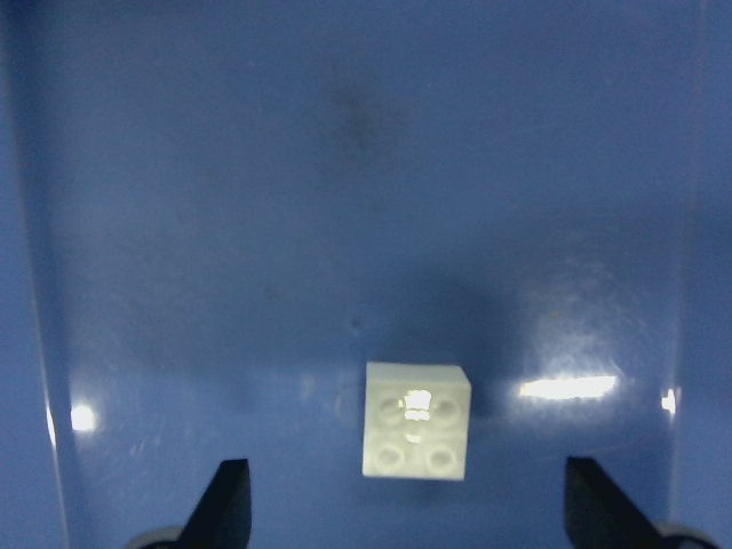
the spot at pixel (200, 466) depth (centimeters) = 20
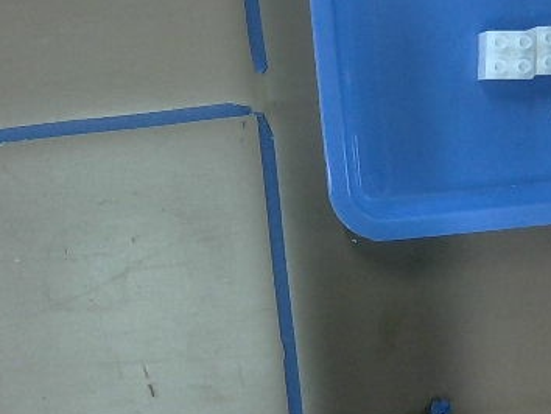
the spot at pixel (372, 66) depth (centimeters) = 50
